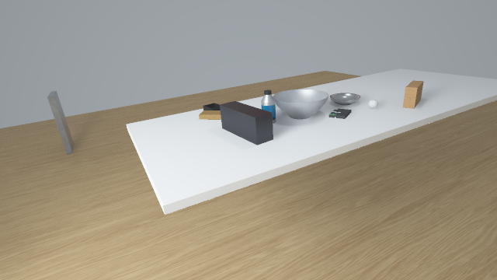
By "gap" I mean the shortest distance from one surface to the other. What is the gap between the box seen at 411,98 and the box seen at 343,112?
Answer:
228 millimetres
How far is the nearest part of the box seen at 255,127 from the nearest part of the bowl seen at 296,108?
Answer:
137 millimetres
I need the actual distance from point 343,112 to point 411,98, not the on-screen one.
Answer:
294 millimetres
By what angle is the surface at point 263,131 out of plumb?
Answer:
0°
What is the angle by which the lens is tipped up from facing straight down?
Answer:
68°
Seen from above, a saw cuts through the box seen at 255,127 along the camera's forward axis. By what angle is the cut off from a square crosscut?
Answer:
55°
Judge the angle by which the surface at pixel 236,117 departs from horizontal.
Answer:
90°
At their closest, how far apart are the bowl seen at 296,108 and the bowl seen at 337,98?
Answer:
103 millimetres
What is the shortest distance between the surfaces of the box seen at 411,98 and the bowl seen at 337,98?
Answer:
176 millimetres
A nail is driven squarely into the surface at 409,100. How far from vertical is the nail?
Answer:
90°
